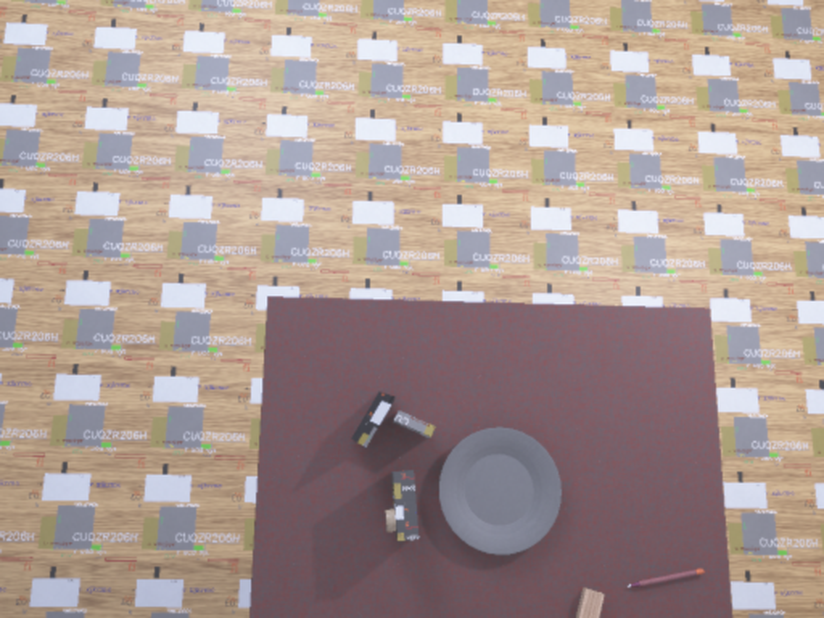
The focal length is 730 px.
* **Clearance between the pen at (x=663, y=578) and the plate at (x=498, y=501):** 15 centimetres
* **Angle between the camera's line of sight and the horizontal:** 77°
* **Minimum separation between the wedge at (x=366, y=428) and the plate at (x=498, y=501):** 12 centimetres
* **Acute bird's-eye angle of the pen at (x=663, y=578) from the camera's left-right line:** 10°
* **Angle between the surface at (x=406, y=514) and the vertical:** 90°
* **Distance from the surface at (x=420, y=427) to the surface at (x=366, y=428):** 9 centimetres
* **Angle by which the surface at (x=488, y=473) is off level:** 0°
